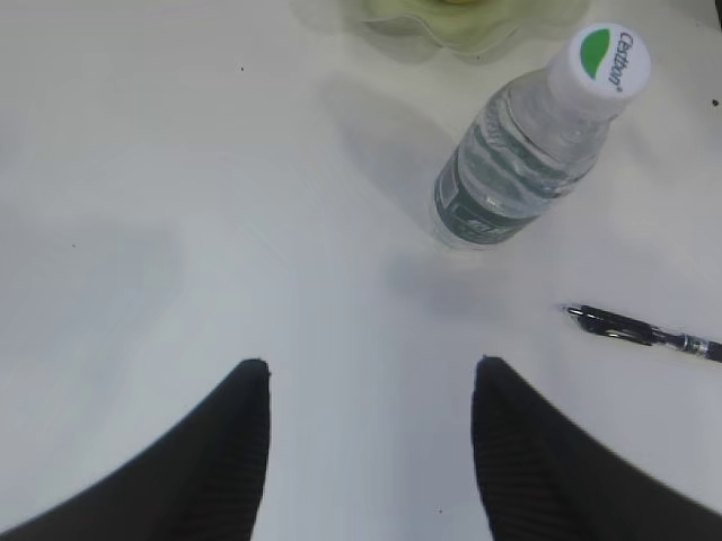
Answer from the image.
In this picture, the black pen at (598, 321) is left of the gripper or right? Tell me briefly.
Looks like right.
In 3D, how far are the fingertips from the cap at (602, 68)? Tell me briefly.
About 146 mm.
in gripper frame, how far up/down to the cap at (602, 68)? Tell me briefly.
Go 63 mm up.
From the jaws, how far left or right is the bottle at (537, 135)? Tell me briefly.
69 mm right, more or less.
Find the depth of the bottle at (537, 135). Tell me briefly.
Roughly 229 mm.
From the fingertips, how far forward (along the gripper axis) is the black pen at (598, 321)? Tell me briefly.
Something like 211 mm.
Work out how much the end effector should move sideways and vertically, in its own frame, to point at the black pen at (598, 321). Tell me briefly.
Shift 145 mm right and 93 mm down.
